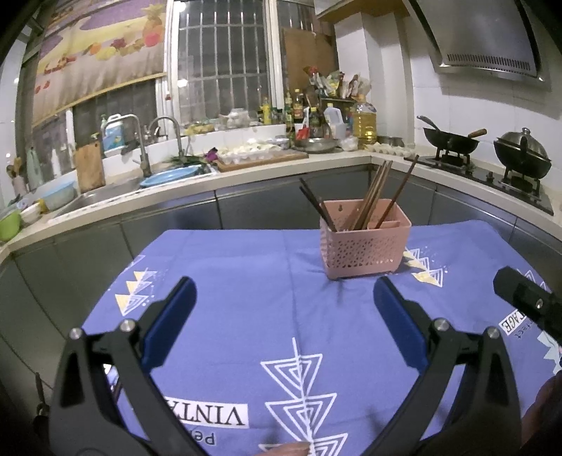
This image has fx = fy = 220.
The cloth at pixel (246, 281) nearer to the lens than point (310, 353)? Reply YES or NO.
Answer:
NO.
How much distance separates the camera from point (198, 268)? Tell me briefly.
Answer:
Looks like 433 mm.
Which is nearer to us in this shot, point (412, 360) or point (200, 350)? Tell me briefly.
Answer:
The closer one is point (412, 360).
